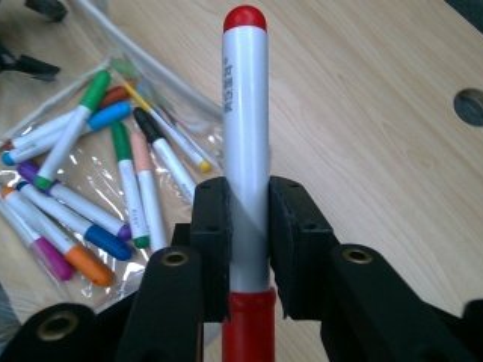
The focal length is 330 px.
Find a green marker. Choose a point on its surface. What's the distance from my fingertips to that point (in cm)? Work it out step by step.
Where the fingertips would meet: pixel (245, 200), depth ≈ 11.2 cm
Green marker: pixel (94, 94), depth ≈ 33.7 cm
Forward = object depth − fingertip depth = 33.7 − 11.2 = 22.5 cm
Right of the fingertips ≈ -13.8 cm
Down from the fingertips ≈ -9.6 cm
Total distance = √(forward² + right² + down²) = √(22.5² + (-13.8)² + (-9.6)²) = 28.1 cm
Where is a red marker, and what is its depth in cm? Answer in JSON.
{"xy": [248, 332], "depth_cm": 9.3}
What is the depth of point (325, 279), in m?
0.075
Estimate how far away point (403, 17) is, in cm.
40.5
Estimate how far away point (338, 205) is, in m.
0.333
